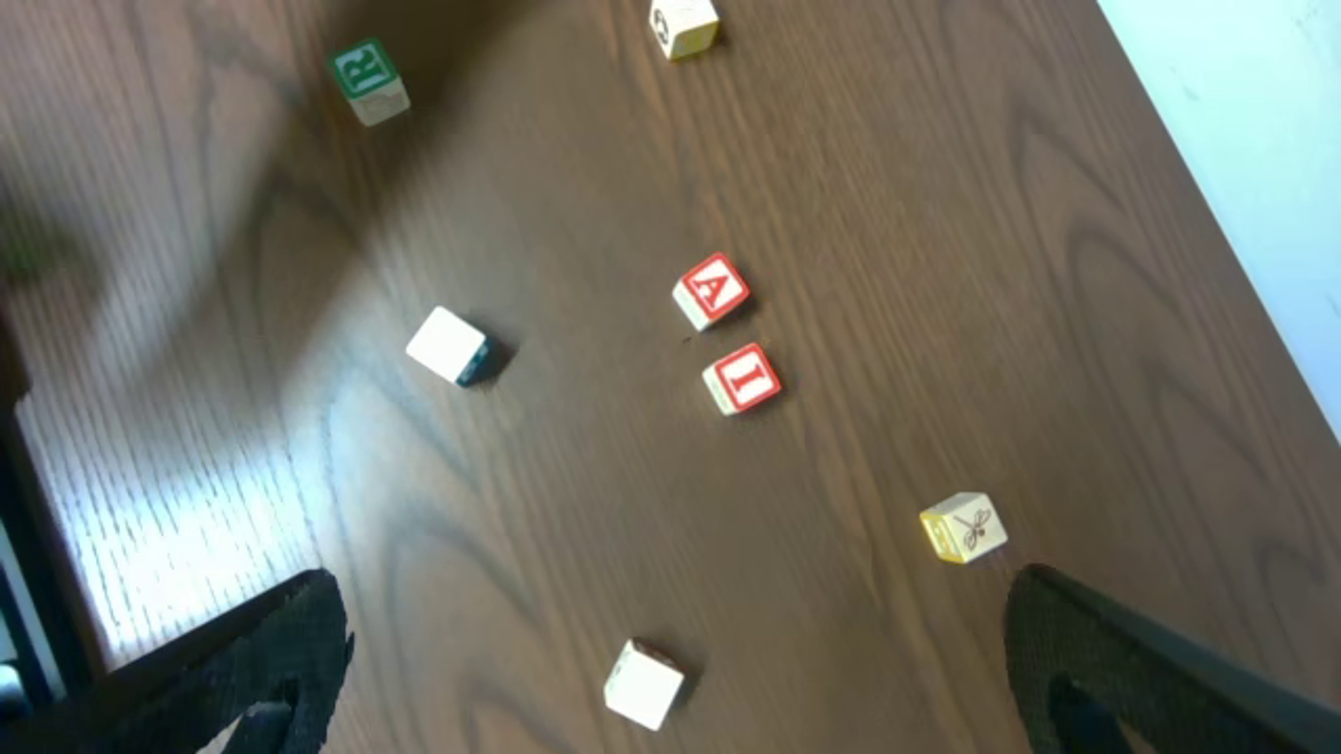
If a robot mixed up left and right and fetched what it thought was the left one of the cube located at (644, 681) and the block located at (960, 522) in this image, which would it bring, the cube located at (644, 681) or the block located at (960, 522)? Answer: The block.
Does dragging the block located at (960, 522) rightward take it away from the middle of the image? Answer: Yes.
